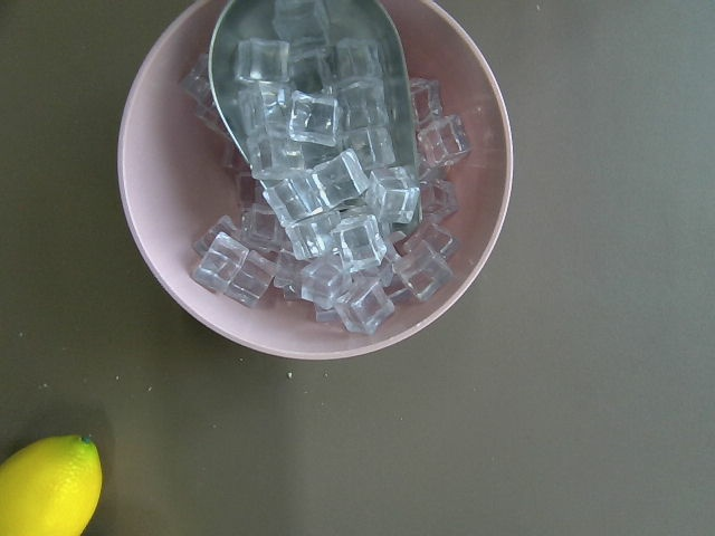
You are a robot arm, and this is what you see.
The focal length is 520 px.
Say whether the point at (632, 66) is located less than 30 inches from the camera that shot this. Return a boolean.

True

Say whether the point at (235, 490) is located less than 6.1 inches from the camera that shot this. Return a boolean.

False

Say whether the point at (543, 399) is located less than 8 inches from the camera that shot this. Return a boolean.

False

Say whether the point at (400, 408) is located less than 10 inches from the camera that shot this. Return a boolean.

False

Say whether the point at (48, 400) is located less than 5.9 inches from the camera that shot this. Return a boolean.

False

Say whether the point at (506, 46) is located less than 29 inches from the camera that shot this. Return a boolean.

True

